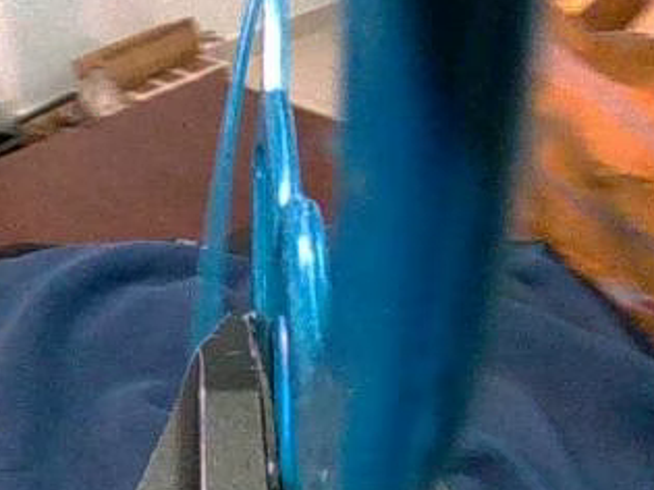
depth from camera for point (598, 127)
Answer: 0.327 m
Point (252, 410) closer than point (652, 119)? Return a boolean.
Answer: True
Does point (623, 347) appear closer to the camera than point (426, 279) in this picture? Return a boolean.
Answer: False
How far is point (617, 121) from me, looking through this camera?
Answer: 0.322 m
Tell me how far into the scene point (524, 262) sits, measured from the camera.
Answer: 0.363 m
